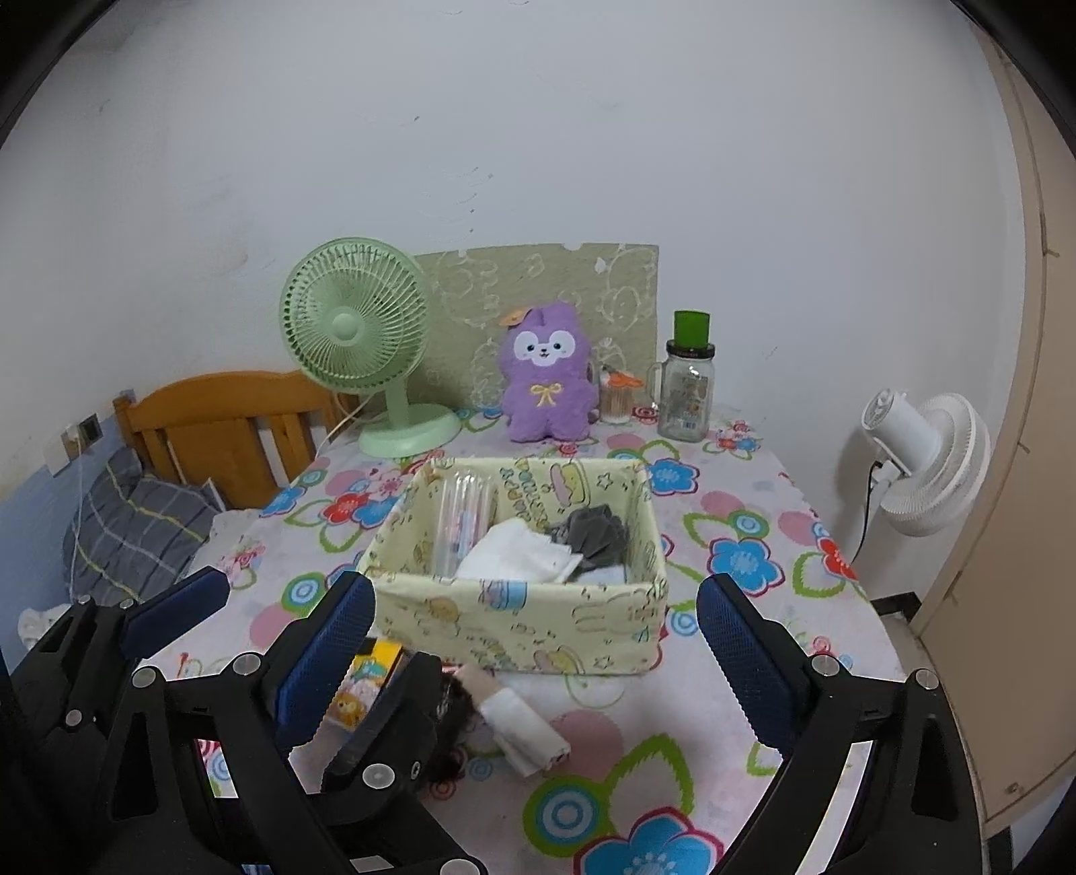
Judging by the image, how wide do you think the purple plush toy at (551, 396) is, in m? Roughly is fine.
It measures about 0.12 metres.
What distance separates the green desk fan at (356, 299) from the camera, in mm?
444 millimetres or so.
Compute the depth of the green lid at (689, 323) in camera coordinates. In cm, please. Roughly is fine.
That's 51 centimetres.
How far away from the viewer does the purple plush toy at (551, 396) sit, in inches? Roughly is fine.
Looks like 23 inches.
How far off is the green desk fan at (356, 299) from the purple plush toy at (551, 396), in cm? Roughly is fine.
That's roughly 30 centimetres.
